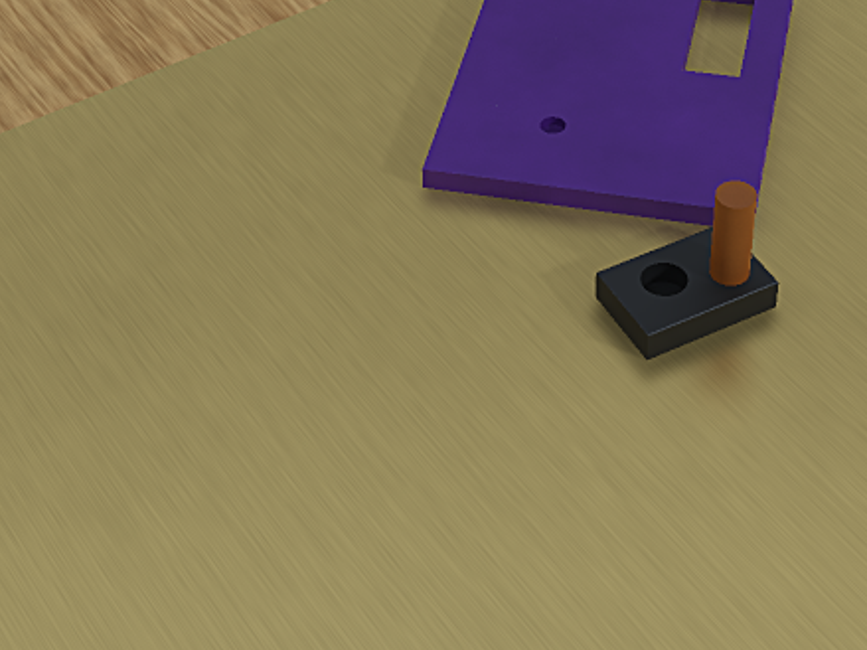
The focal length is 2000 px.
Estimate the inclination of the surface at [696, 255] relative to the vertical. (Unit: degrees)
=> 90
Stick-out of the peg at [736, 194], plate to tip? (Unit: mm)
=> 46
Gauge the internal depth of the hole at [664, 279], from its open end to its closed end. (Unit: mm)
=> 12
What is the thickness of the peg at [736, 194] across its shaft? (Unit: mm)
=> 18
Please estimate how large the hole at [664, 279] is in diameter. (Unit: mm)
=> 21
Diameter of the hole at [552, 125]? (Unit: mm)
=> 13
